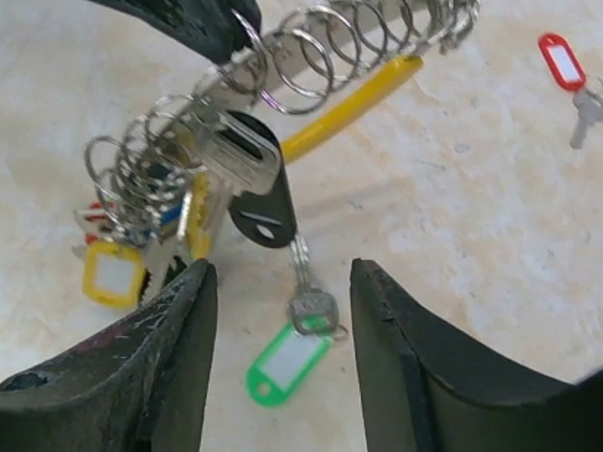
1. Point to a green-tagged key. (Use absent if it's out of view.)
<291, 366>
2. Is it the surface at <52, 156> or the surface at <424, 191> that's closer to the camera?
I'd say the surface at <52, 156>.
